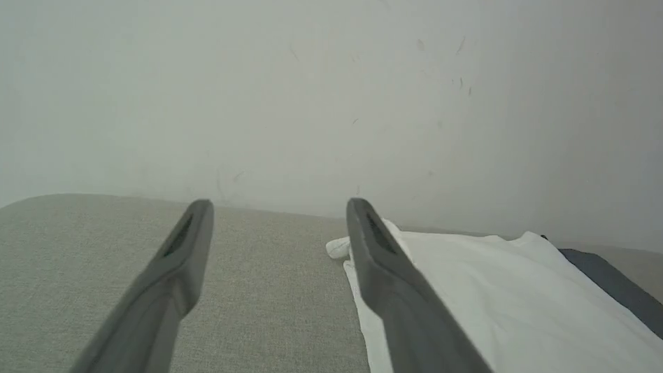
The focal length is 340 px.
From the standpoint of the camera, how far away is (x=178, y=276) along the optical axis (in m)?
0.074

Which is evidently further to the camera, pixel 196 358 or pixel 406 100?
pixel 406 100

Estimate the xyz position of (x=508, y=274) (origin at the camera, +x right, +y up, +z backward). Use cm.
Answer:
(18.9, -9.4, -39.8)

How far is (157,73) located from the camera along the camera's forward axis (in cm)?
53.1

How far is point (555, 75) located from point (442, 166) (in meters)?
0.230

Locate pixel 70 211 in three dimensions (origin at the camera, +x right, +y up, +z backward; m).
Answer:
(-0.353, -0.036, -0.432)

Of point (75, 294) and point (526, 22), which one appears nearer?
point (75, 294)

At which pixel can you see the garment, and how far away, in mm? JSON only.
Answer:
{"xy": [511, 308], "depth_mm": 348}

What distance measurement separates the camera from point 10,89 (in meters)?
0.523

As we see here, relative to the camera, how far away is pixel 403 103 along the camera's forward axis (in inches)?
23.07

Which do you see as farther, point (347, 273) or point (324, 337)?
point (347, 273)

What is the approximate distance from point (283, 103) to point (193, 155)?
19.4cm

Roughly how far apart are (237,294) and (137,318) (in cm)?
27.6

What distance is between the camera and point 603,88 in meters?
0.597

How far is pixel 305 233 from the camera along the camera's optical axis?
439 millimetres

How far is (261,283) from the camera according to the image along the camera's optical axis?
1.121ft

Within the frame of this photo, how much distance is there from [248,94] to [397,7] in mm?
272

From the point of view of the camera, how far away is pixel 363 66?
1.814 ft
